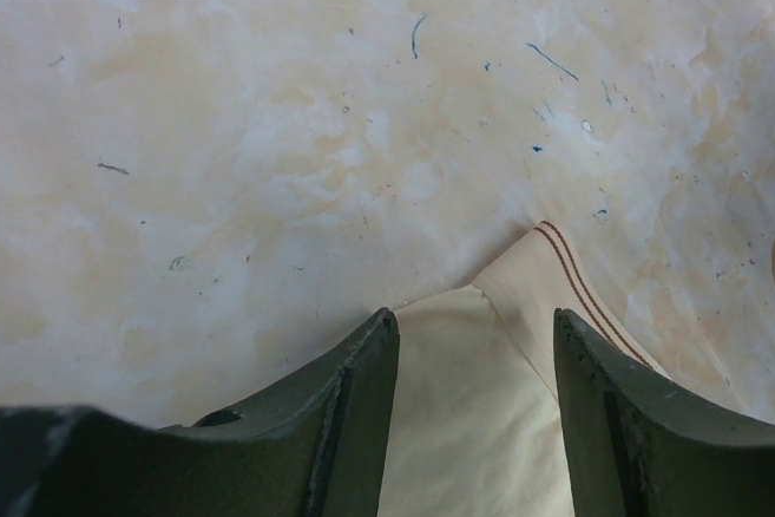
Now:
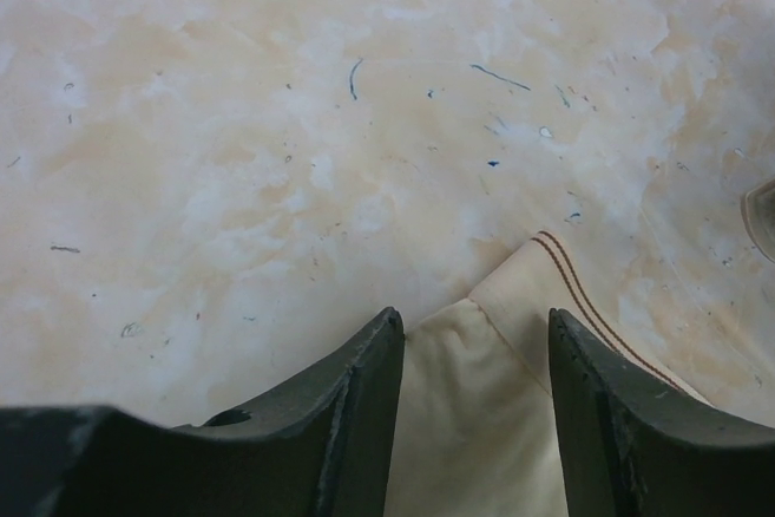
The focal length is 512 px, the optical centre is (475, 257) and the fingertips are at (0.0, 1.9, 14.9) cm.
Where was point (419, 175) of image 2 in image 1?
[469, 148]
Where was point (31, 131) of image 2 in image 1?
[76, 29]
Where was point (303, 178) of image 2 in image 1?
[359, 133]
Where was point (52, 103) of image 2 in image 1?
[99, 0]
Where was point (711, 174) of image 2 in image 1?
[720, 191]
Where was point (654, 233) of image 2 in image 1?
[665, 239]
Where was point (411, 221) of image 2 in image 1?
[457, 193]
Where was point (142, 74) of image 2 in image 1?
out of view
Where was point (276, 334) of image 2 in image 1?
[323, 287]
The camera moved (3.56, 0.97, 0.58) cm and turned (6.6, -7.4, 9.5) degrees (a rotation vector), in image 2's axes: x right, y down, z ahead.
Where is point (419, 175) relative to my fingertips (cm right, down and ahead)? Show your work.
In image 1: (469, 148)
Lens distortion: small
Without the rotation = (469, 148) rotated by (-6.6, 7.4, -9.5) degrees = (522, 205)
Shift in x = 522 - 419 = 103 px
Pixels from centre = 522 - 475 = 47 px
Depth = (focal length × move right - pixels from centre × move ahead) / shift = (512 × 3.56 - 47 × 0.58) / 103 = (1822.72 - 27.26) / 103 = 1795.46 / 103 = 17.4 cm
Right of the camera = (x - centre x) × depth / focal length = (419 - 475) × 17.4 / 512 = -1.9 cm
Down from the camera = (y - centre y) × depth / focal length = (175 - 257) × 17.4 / 512 = -2.8 cm
Offset = (right, down, depth) - fingertips = (-1.9, -2.8, 17.4) - (0.0, 1.9, 14.9) = (-1.9, -4.7, 2.5) cm
Between the fingers? no
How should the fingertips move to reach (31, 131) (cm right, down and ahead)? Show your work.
In image 1: (76, 29)
Lens distortion: small
Without the rotation = (76, 29) rotated by (-6.6, 7.4, -9.5) degrees = (161, 167)
Shift in x = 161 - 31 = 130 px
Pixels from centre = 161 - 475 = -314 px
Depth = (focal length × move right - pixels from centre × move ahead) / shift = (512 × 3.56 - (-314) × 0.58) / 130 = (1822.72 - (-182.12)) / 130 = 2004.84 / 130 = 15.4 cm
Right of the camera ≈ -13.6 cm
Down from the camera ≈ -3.8 cm
Offset = (right, down, depth) - fingertips = (-13.6, -3.8, 15.4) - (0.0, 1.9, 14.9) = (-13.6, -5.7, 0.5) cm
Between the fingers? no
